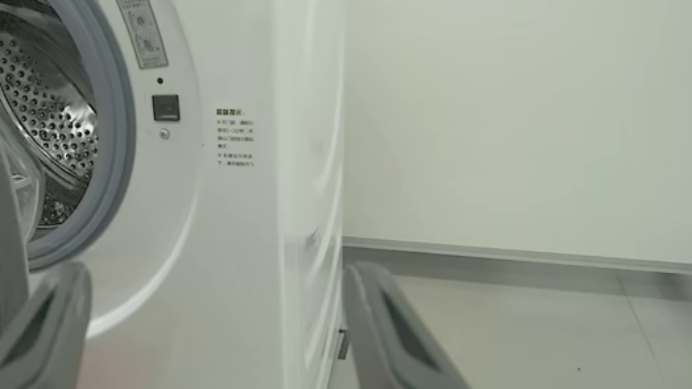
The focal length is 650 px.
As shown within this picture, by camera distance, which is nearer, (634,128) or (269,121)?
(269,121)

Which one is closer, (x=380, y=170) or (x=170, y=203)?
(x=170, y=203)

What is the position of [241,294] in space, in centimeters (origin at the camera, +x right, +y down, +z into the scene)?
(-8.3, 8.0, 51.0)

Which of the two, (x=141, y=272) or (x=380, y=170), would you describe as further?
(x=380, y=170)

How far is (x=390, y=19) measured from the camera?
97.6cm

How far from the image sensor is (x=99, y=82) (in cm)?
46.6

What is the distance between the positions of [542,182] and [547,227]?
0.254 feet

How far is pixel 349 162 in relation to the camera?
1.08 meters

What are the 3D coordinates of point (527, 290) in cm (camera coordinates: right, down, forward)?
(28.3, 15.7, 114.0)

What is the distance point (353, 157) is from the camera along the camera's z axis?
107.3 centimetres

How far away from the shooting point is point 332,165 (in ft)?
2.37

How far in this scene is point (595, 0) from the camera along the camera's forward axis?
3.076ft

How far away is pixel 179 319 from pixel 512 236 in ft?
2.29

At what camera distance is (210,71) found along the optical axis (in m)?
0.45

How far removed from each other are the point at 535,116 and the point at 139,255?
2.224 ft

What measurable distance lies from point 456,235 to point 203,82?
731 mm

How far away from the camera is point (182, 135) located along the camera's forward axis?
48.0 cm

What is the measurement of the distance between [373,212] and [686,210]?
43.8 cm

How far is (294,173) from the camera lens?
0.52 meters

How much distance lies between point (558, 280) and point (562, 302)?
8.3 centimetres

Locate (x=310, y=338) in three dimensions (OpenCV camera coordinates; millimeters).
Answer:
(-37, 142, 647)
